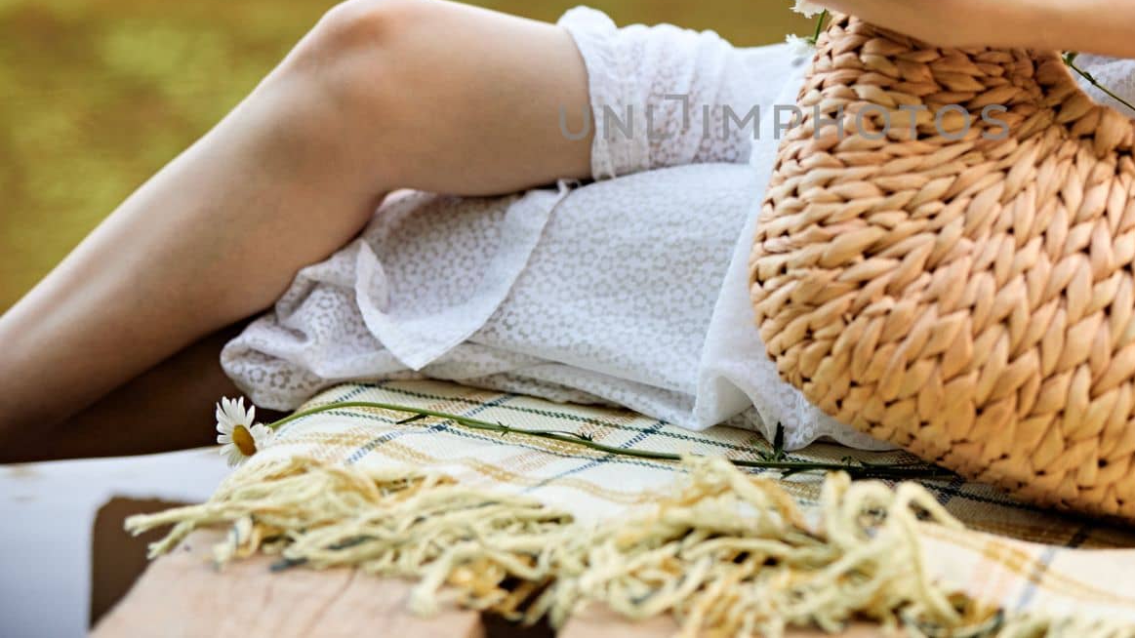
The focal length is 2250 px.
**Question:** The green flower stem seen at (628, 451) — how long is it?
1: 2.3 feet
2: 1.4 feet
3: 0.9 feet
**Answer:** 2

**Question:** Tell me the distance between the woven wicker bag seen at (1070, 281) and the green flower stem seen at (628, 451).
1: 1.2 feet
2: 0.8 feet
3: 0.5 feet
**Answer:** 1

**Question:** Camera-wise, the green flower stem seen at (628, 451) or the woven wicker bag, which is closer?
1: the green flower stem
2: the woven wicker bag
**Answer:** 2

